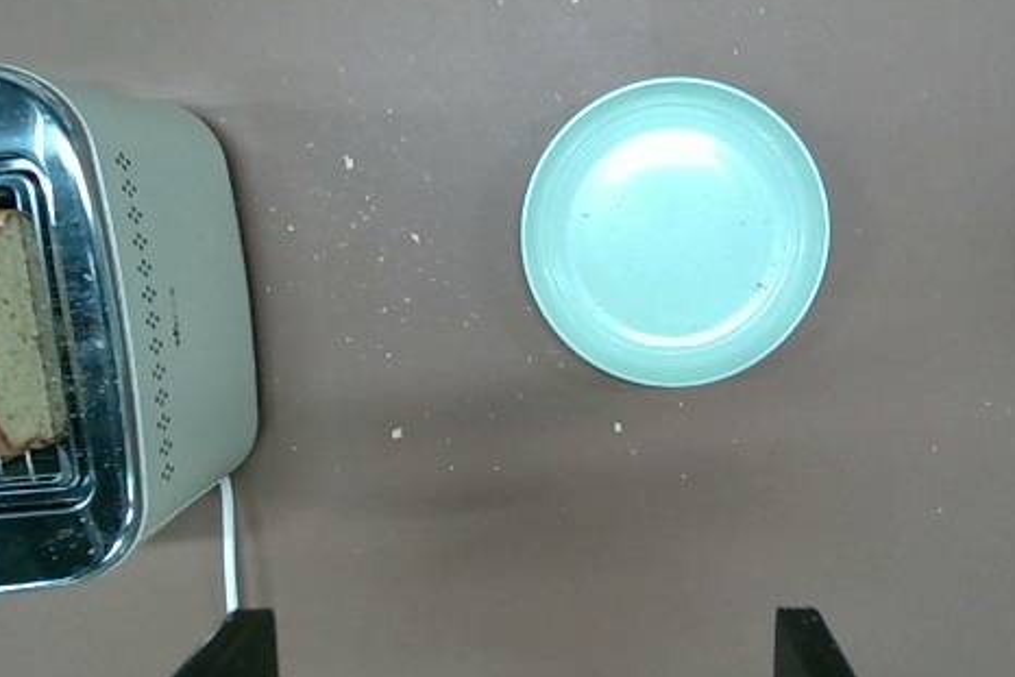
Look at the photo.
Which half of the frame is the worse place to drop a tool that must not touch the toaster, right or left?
left
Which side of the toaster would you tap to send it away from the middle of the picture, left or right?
right
